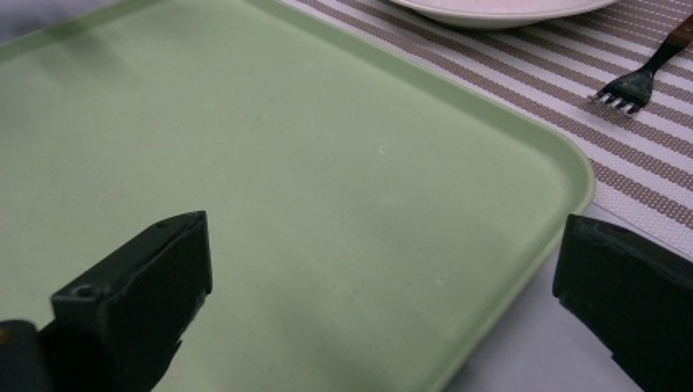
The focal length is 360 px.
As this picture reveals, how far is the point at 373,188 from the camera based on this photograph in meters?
0.176

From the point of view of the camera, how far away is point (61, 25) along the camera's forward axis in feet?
0.939

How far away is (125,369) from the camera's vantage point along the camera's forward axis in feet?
0.190

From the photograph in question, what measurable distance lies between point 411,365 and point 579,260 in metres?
0.071

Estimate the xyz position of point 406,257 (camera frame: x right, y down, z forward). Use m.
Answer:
(0.026, 0.026, 0.152)

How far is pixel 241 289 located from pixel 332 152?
0.279ft

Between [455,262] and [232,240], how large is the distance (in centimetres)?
9.9

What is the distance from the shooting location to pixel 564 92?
0.702 feet

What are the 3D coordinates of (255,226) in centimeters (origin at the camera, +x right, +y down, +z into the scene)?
(-4.3, 1.4, 16.8)

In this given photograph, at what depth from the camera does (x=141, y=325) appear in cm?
6.2

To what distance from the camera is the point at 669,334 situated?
0.062 meters

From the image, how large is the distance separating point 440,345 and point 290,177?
0.348ft

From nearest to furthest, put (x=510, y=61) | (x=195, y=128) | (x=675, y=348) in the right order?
(x=675, y=348)
(x=195, y=128)
(x=510, y=61)

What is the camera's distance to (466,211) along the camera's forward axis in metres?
0.163

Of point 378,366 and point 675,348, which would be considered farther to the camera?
point 378,366

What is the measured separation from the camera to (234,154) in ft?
0.651

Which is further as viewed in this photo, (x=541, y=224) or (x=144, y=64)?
(x=144, y=64)
